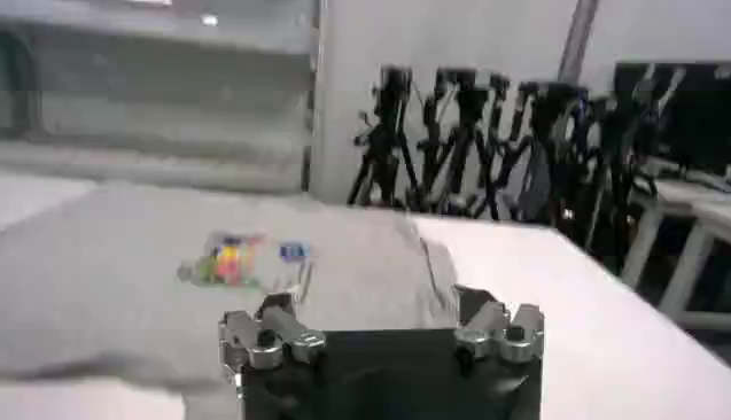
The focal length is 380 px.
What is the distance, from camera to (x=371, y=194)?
120.5cm

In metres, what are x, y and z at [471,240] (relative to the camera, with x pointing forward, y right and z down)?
(0.579, 0.161, 0.047)

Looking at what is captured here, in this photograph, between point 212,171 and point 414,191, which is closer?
point 212,171

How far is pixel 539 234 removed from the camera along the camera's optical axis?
64.2cm

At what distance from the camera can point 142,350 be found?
29.4 cm

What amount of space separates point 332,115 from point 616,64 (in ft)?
4.236

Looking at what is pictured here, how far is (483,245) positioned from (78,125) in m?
1.357

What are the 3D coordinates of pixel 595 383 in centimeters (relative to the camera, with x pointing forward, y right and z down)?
(32.1, 19.9, 15.0)

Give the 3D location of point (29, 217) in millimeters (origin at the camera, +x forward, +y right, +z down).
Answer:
(472, -418, 9)

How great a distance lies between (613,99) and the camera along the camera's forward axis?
1.285 meters

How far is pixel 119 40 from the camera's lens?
4.136ft

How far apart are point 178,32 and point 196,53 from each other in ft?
0.260

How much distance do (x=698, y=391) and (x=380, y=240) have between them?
0.365 meters

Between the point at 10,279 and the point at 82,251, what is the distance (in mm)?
67

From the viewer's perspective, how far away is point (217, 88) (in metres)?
1.337

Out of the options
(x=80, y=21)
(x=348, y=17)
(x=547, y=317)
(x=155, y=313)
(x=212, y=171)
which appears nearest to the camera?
(x=155, y=313)

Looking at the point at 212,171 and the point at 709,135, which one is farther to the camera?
the point at 709,135

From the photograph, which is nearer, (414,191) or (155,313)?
(155,313)

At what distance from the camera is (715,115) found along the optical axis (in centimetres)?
123.5

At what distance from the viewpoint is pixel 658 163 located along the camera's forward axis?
1.511 metres

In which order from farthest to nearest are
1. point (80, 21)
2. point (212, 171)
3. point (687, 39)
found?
1. point (687, 39)
2. point (80, 21)
3. point (212, 171)

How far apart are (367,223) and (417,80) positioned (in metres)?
1.180

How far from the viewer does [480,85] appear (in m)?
1.198
